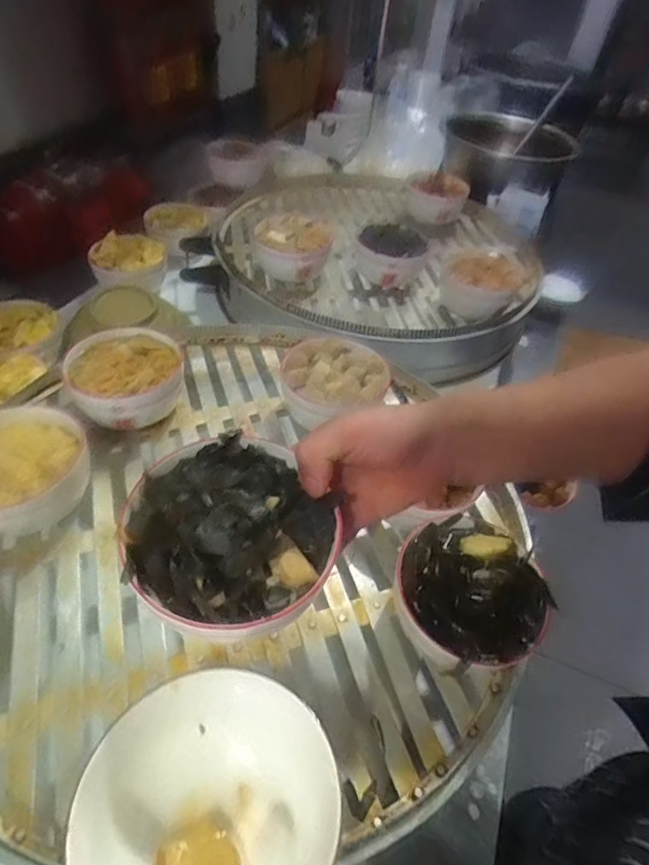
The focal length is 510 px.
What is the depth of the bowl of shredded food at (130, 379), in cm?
61.0
